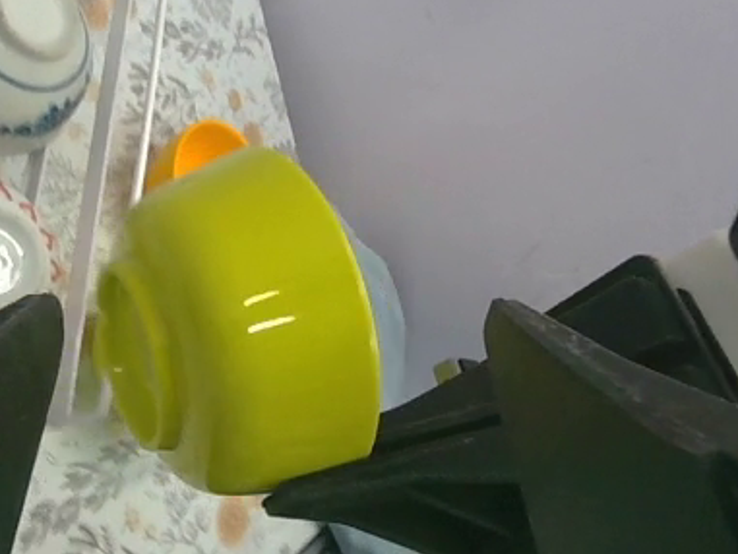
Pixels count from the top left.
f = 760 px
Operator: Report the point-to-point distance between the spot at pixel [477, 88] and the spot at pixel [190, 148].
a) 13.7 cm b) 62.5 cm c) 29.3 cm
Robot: c) 29.3 cm
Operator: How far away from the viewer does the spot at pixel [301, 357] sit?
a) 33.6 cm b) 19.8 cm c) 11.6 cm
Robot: b) 19.8 cm
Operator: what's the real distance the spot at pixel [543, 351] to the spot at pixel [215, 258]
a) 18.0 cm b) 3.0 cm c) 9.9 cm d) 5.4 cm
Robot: c) 9.9 cm
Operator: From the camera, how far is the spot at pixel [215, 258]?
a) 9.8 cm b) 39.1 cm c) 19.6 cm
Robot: c) 19.6 cm
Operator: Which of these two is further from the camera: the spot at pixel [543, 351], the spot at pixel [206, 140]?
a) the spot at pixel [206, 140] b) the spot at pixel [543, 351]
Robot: a) the spot at pixel [206, 140]
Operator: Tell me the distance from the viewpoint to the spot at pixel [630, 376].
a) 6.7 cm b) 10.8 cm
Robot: b) 10.8 cm
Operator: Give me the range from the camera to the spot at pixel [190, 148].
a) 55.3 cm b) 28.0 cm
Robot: a) 55.3 cm
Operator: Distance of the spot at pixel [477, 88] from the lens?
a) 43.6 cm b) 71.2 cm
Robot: b) 71.2 cm
